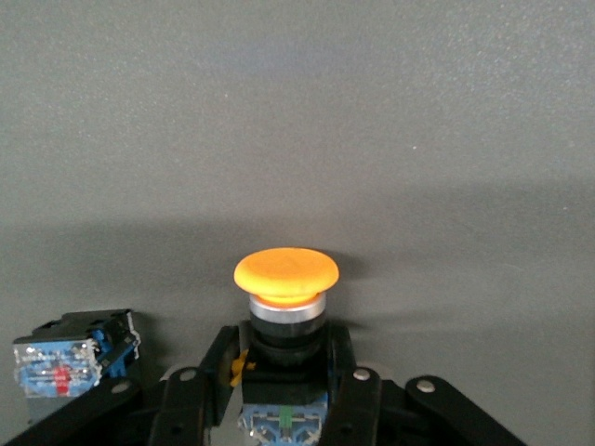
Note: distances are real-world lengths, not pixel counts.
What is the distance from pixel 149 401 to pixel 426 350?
11.4cm

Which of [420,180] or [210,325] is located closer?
[420,180]

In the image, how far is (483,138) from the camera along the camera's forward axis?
0.140 metres

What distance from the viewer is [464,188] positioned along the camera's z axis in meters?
0.144

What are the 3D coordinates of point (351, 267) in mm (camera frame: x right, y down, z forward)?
(22, 18, 155)

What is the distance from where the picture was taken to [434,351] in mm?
159

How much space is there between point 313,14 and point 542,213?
0.393 ft

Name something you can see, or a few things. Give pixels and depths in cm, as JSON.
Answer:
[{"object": "orange mushroom cap", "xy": [284, 273], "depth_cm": 13.4}]

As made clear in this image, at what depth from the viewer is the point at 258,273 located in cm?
13.4

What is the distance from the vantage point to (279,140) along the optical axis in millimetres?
146

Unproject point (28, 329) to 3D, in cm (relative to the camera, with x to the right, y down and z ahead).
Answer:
(-13.3, 5.1, 17.4)

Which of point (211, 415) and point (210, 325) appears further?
point (210, 325)

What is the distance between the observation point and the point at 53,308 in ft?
0.559

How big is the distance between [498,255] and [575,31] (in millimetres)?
87

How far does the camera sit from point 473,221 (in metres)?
0.147

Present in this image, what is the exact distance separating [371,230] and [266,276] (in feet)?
0.161

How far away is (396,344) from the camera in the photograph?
0.525 ft

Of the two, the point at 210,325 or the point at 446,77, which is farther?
the point at 210,325
